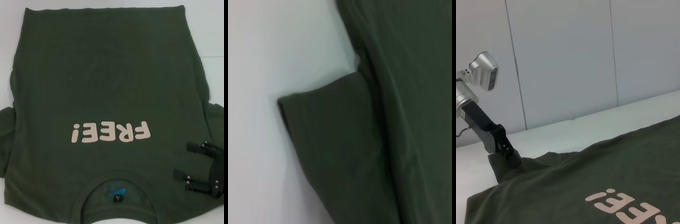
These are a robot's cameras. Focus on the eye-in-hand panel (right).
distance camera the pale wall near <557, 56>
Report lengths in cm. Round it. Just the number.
94
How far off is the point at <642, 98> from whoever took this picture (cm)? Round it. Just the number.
116
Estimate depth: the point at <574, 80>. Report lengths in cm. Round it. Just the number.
99
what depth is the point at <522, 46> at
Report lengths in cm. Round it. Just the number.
88
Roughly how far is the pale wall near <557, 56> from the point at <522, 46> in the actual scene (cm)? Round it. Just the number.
13
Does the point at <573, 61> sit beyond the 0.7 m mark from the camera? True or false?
true
